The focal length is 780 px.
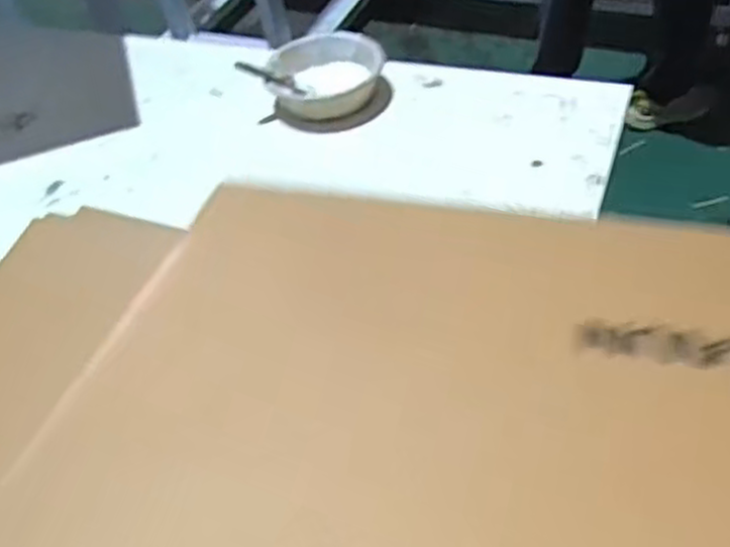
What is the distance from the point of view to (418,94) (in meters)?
1.291

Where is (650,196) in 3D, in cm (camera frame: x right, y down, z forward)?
(76.3, -20.6, 204.9)

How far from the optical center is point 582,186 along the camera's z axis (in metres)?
1.069

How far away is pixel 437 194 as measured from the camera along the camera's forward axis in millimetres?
1150

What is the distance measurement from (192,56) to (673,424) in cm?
121.3

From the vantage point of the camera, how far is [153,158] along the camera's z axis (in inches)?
50.86

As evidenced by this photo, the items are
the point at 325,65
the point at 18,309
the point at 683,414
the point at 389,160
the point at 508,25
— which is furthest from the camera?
the point at 508,25

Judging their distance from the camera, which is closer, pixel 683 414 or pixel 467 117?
pixel 683 414

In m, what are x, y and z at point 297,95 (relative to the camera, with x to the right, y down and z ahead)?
(-0.110, -0.292, 1.286)

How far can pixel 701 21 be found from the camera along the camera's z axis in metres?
2.094

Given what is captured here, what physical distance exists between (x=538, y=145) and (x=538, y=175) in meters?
0.066

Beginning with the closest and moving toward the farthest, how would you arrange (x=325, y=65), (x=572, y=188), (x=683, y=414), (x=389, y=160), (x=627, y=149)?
(x=683, y=414), (x=572, y=188), (x=389, y=160), (x=325, y=65), (x=627, y=149)

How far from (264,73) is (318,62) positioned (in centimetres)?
14.1

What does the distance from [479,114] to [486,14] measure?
5.493 feet

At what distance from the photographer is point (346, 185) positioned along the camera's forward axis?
1.212 meters

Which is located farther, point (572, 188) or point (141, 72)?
point (141, 72)

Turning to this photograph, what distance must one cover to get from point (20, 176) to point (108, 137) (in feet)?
0.484

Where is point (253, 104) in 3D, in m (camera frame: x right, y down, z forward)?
(-0.188, -0.287, 1.339)

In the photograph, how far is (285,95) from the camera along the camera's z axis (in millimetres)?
1283

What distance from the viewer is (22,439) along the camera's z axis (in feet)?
2.649

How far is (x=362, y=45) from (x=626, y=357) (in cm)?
94.5

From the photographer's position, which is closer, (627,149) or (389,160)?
(389,160)

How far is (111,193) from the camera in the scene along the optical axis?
1.241 metres
